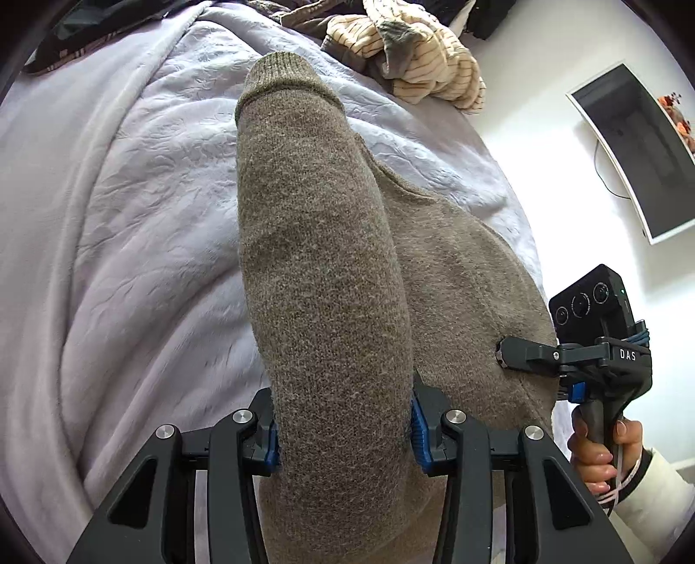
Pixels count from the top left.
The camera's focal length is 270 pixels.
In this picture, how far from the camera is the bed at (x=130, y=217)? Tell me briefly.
Roughly 6.2 inches from the viewpoint.

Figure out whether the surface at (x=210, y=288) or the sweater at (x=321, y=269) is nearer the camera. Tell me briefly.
Pretty sure it's the sweater at (x=321, y=269).

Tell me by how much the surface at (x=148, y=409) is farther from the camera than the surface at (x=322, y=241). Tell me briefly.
I'd say 1.8 inches.

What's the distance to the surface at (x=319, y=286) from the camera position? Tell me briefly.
3.2 inches, roughly.

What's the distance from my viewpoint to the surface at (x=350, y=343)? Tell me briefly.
Somewhere near 3.1 inches.

